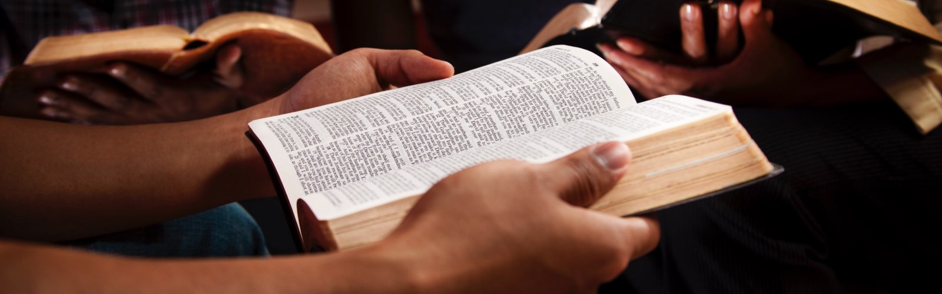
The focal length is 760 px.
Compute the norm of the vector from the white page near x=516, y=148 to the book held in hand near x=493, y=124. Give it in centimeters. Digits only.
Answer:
3.6
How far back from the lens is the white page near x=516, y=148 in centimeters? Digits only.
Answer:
33.0
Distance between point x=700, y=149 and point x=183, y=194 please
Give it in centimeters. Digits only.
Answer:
28.4
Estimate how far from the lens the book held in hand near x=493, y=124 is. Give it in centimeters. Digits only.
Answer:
36.4
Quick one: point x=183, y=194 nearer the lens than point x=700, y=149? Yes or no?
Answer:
No
